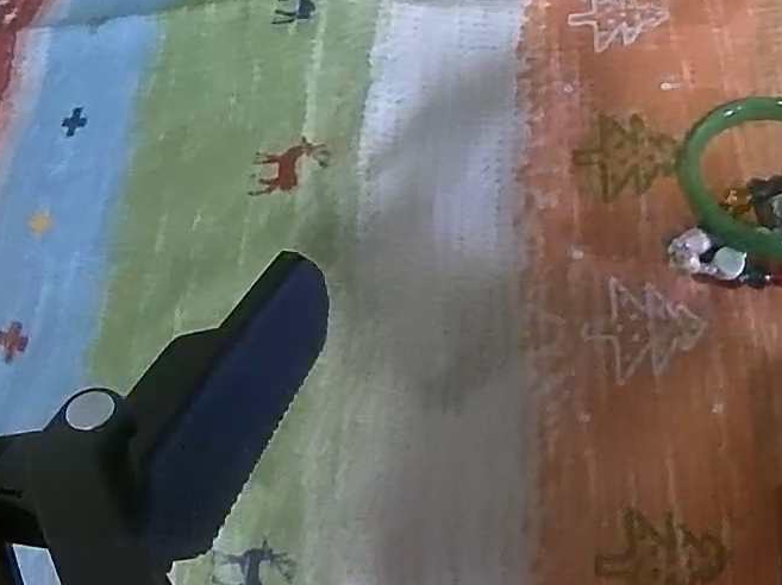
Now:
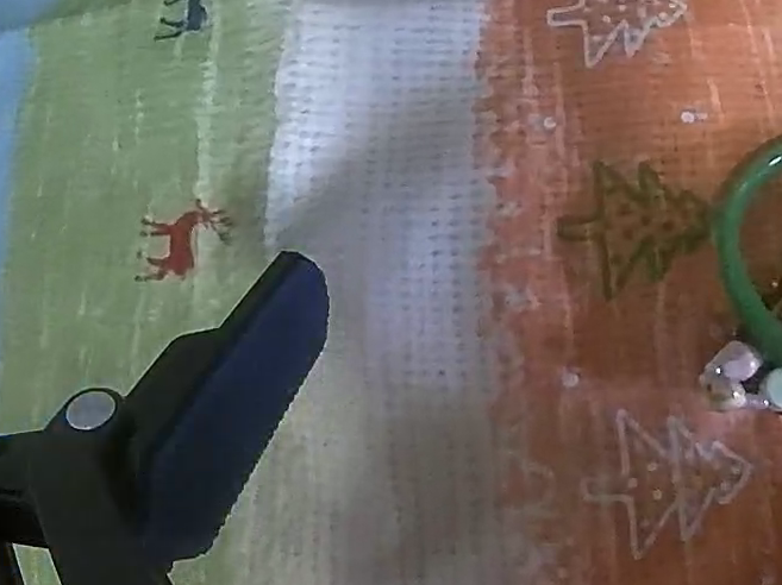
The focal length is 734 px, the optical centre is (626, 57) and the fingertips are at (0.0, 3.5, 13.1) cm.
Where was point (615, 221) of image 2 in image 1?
[612, 153]
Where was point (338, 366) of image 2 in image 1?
[408, 244]
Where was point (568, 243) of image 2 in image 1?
[579, 166]
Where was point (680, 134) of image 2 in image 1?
[661, 96]
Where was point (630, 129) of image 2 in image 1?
[625, 92]
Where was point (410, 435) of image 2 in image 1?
[458, 295]
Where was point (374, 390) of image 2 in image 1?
[435, 261]
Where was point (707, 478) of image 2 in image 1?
[673, 329]
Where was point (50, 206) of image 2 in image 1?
[171, 145]
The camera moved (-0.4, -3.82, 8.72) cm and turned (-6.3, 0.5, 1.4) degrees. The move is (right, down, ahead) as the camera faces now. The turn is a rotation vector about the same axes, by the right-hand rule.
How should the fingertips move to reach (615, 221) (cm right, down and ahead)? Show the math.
Match in image 1: (612, 153)
Lens distortion: small
Without the rotation = (612, 153) rotated by (6.3, -0.5, -1.4) degrees = (607, 72)
Disparity in y = 72 - 221 = -149 px
Pixels from centre = 72 - 57 = 15 px
Depth = (focal length * move down - pixels from centre * move ahead) / disparity = (734 * (-3.82) - 15 * 8.72) / (-149) = (-2803.88 - 130.8) / (-149) = -2934.68 / (-149) = 19.7 cm
Right of the camera = (x - centre x) * depth / focal length = (615 - 626) * 19.7 / 734 = -0.3 cm
Down from the camera = (y - centre y) * depth / focal length = (221 - 57) * 19.7 / 734 = 4.4 cm
Offset = (right, down, depth) - fingertips = (-0.3, 4.4, 19.7) - (0.0, 3.5, 13.1) = (-0.3, 0.9, 6.6) cm
Between the fingers? no
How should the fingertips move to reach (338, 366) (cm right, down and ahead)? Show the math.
Match in image 1: (408, 244)
Lens distortion: too large to triangulate
Estimated depth ≈ 16.9 cm
Right of the camera ≈ -7.5 cm
Down from the camera ≈ 8.1 cm
Offset = (right, down, depth) - fingertips = (-7.5, 8.1, 16.9) - (0.0, 3.5, 13.1) = (-7.5, 4.6, 3.8) cm
Between the fingers? no
